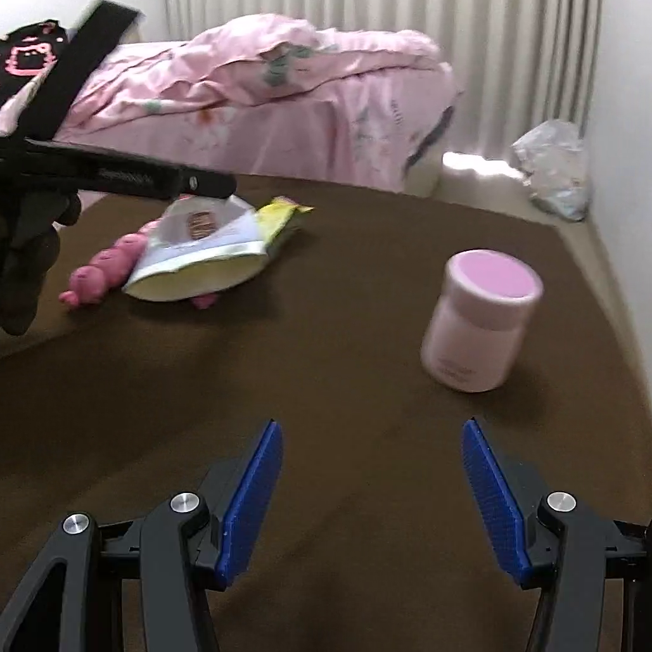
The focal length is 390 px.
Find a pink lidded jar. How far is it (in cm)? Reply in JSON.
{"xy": [476, 324], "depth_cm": 19.2}
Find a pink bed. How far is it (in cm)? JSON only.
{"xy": [275, 91], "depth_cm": 41.7}
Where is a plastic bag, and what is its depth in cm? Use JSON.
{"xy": [551, 169], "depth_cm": 147.0}
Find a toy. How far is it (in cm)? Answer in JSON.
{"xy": [109, 266], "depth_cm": 23.8}
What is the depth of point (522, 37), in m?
1.505
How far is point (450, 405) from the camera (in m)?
0.209
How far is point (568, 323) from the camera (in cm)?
27.7
